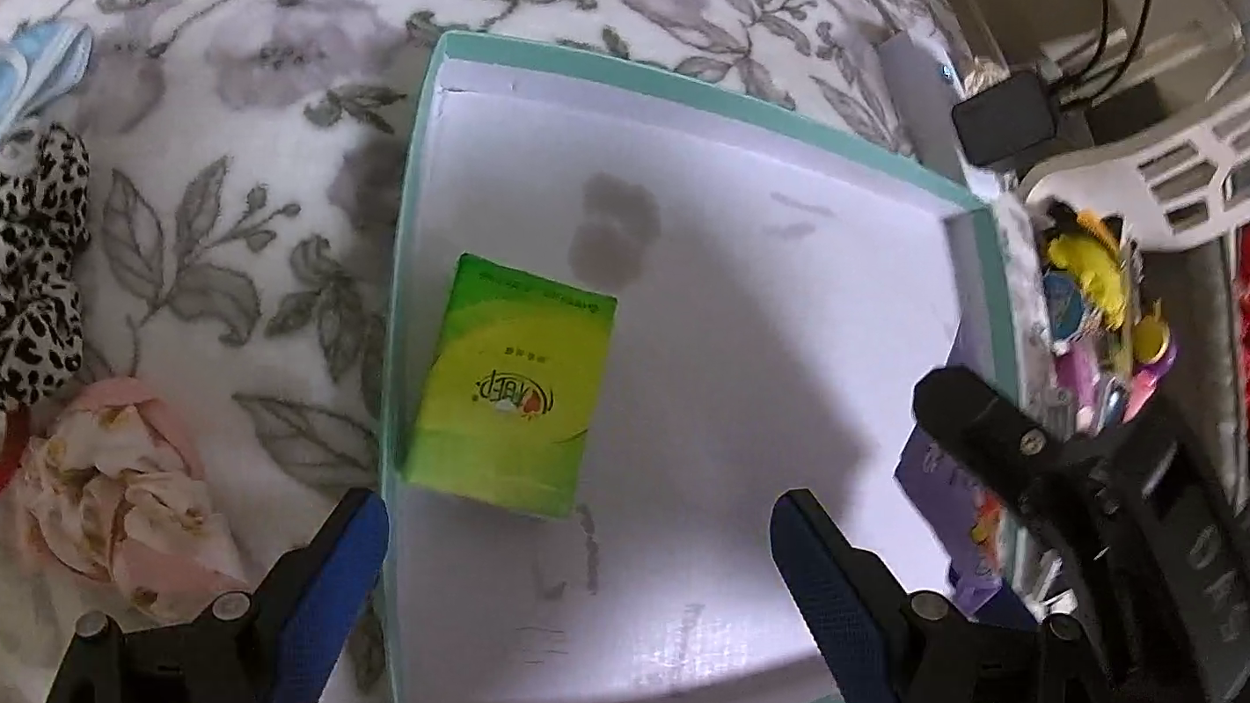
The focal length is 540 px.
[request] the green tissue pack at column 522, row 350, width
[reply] 45 mm
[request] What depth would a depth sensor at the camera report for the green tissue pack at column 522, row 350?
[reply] 142 mm
